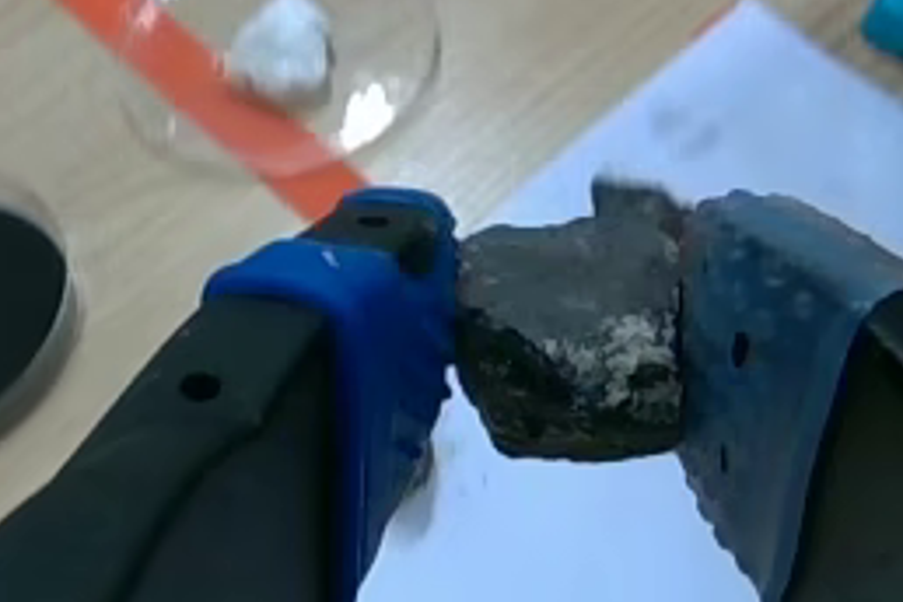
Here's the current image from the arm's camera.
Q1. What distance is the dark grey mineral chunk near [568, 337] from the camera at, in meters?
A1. 0.142 m

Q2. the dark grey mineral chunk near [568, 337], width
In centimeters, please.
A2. 2.3 cm

